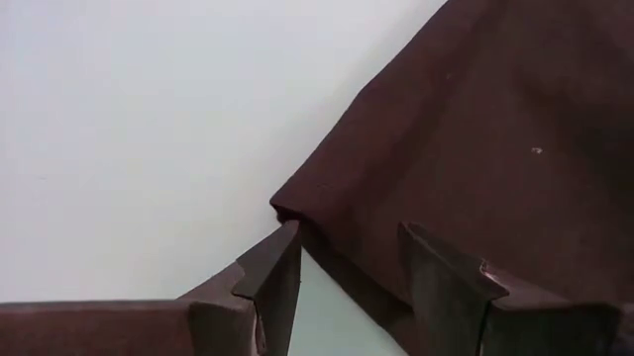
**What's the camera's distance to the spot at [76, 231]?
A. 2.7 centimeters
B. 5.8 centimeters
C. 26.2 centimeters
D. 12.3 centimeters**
D

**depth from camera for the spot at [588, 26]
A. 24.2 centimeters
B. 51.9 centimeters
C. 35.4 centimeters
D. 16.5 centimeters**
D

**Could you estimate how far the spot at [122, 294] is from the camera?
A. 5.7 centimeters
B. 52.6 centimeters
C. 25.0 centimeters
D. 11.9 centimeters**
D

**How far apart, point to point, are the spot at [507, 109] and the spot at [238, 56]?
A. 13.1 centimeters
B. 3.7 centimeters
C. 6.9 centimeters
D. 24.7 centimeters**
A

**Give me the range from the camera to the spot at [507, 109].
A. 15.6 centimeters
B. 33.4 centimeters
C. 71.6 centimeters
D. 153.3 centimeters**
A

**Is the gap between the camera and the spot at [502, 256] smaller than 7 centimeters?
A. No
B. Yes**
A

